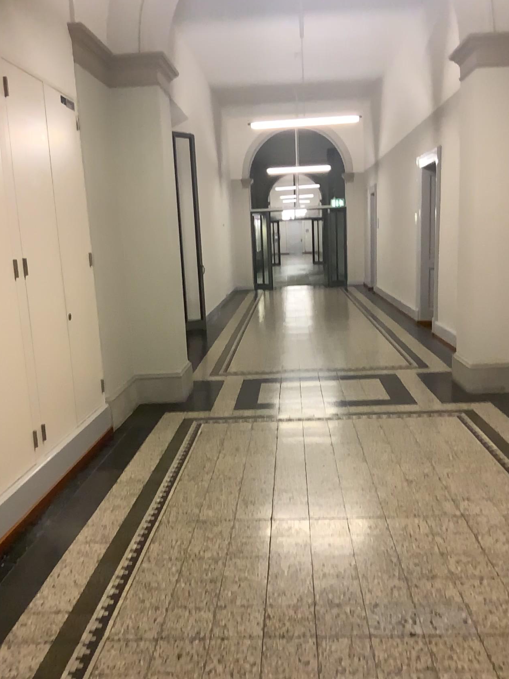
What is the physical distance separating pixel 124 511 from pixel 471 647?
2025mm

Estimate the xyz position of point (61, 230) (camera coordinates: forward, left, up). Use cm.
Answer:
(428, 128, 72)

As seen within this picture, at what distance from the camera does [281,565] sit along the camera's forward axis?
9.74 ft

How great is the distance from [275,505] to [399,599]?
3.62 ft

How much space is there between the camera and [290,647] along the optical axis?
7.77 ft

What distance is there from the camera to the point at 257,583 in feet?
9.25

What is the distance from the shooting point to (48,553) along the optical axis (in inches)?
125

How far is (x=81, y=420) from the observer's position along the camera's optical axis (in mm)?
4626

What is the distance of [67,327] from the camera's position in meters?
4.37

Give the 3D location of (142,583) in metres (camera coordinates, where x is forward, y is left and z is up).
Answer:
(2.86, 0.50, -1.09)

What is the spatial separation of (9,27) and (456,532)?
3.58m

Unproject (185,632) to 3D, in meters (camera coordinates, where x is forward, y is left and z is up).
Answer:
(2.49, 0.27, -1.14)

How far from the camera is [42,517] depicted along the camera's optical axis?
361 centimetres

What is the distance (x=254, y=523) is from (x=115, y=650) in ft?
3.82

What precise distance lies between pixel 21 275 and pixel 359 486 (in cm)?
232

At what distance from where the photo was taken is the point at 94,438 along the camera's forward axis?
487cm

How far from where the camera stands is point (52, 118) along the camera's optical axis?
4152 mm
